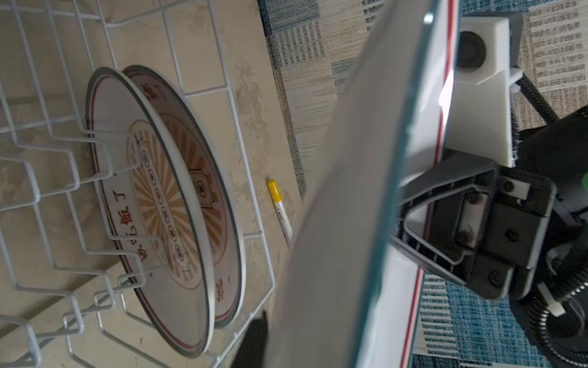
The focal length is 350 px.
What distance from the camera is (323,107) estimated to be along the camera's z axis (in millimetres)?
717

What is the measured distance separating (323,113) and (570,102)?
0.417 metres

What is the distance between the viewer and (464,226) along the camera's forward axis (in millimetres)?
196

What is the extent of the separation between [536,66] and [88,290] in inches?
26.17

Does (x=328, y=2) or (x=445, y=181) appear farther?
(x=328, y=2)

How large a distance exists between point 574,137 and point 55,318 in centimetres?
40.5

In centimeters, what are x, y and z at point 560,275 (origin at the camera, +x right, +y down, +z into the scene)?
(18.8, 5.9, 25.9)

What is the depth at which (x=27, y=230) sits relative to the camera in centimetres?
28.3

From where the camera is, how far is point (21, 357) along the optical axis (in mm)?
277

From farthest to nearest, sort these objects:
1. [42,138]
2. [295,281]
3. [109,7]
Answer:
1. [109,7]
2. [42,138]
3. [295,281]

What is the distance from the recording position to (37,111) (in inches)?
11.32

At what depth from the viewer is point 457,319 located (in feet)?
2.473

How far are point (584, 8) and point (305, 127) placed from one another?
49.7cm

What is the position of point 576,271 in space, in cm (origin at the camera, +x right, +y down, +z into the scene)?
(19.7, 5.5, 25.5)

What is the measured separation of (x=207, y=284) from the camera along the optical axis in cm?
19.9

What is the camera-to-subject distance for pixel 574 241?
255mm

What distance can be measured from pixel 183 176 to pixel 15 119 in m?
0.183

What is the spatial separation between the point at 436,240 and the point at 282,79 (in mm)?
591

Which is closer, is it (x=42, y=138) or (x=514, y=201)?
(x=514, y=201)

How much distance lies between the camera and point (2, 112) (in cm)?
26.6

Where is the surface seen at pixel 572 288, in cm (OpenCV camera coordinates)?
(19.4, 6.6, 25.5)

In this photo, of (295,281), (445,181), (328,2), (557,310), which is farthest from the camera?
(328,2)
